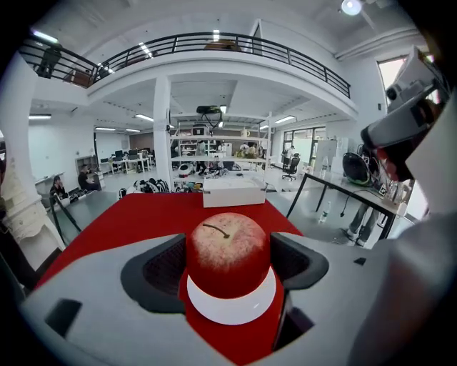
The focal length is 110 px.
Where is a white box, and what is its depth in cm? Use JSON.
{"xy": [233, 191], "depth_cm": 39.6}
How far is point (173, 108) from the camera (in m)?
3.45
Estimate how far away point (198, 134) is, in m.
2.03
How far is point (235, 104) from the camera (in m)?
3.31
